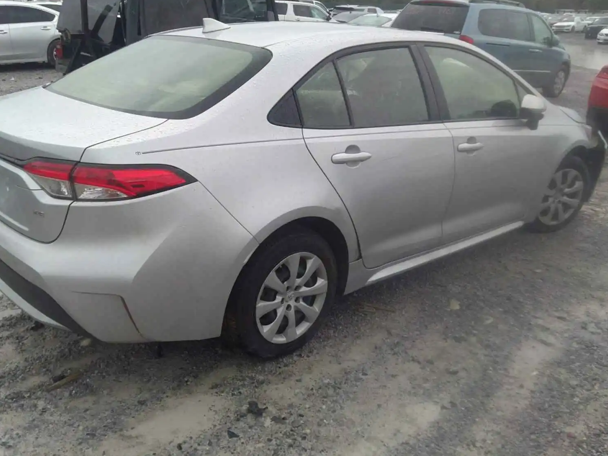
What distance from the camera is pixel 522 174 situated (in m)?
4.23

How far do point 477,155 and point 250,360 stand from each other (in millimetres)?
1925

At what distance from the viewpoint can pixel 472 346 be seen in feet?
11.2

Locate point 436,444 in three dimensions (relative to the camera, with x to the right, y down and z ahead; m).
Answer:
(0.59, 0.96, 2.64)

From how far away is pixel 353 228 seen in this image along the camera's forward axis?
316 cm

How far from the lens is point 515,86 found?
427cm

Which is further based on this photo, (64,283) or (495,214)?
(495,214)

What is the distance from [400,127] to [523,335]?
144cm

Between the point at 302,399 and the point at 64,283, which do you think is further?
the point at 302,399

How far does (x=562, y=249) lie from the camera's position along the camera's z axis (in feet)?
15.9

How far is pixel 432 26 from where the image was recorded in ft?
31.9

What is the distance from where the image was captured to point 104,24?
6.81 m

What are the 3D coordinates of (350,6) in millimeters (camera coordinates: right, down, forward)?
(1968, -9442, 25543)

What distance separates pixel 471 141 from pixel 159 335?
2.28 meters

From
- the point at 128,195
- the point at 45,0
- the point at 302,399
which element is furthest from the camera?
the point at 45,0

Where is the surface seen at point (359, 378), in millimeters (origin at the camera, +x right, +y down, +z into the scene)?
(285, 777, 3047)

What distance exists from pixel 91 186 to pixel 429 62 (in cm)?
225

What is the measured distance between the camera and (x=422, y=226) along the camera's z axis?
361 centimetres

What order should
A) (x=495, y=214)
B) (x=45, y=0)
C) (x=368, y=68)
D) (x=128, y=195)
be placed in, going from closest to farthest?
1. (x=128, y=195)
2. (x=368, y=68)
3. (x=495, y=214)
4. (x=45, y=0)

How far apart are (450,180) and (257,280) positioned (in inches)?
59.4

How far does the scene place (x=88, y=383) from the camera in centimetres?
286

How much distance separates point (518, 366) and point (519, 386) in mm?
188

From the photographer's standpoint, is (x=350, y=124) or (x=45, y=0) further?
(x=45, y=0)
